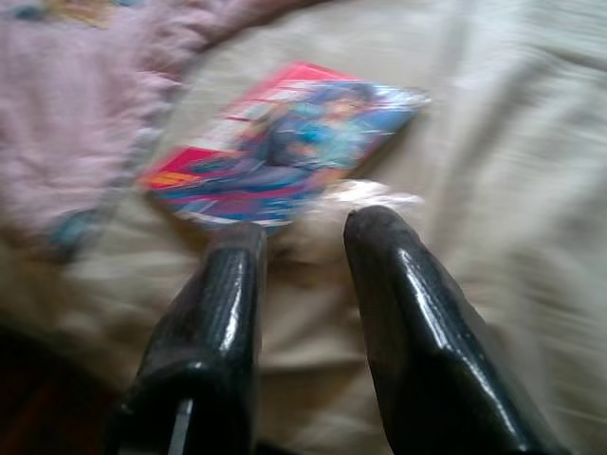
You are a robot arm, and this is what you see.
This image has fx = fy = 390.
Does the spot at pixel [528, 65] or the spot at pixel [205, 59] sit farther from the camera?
spot at pixel [205, 59]
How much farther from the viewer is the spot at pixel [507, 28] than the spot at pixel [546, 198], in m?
0.131
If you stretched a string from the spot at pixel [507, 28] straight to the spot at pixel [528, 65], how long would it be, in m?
0.069
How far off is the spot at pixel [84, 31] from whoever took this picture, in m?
0.419
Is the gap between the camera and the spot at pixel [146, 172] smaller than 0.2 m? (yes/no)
no
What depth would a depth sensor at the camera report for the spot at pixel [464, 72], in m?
0.358
